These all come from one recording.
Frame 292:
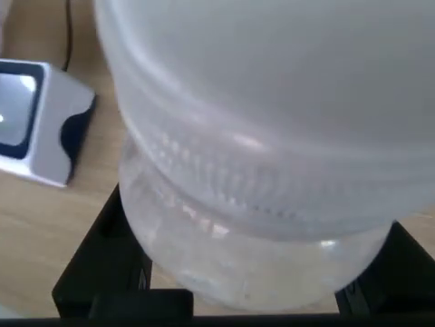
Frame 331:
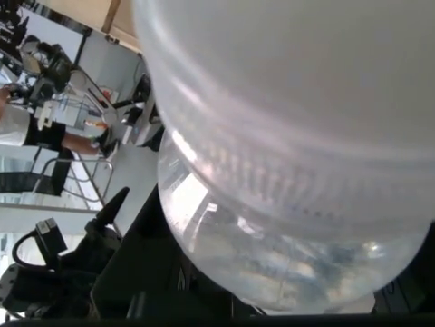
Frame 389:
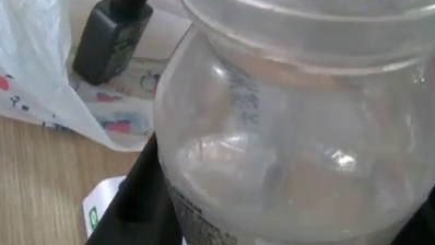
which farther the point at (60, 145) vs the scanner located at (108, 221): point at (60, 145)
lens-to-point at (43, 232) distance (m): 0.32
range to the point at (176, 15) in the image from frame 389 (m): 0.45
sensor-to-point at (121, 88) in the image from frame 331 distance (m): 3.03
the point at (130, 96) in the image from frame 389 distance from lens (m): 0.45
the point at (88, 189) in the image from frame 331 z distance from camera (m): 3.13
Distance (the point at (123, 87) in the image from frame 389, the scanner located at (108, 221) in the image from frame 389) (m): 0.39
